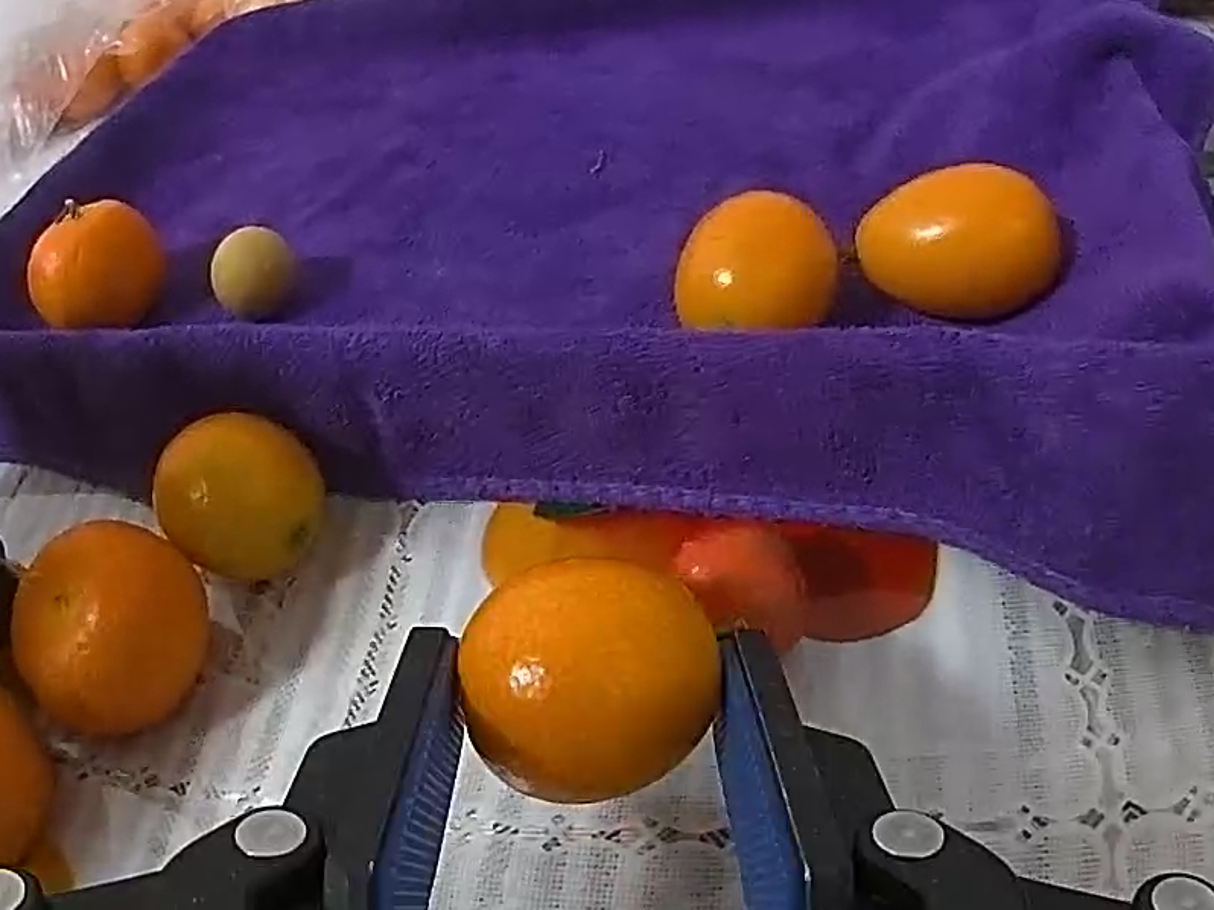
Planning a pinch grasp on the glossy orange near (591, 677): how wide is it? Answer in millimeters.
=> 32 millimeters
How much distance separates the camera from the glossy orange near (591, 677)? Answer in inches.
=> 4.1 inches
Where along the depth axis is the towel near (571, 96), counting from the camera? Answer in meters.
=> 0.295 meters
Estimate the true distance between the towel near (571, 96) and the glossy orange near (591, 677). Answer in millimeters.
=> 233 millimeters
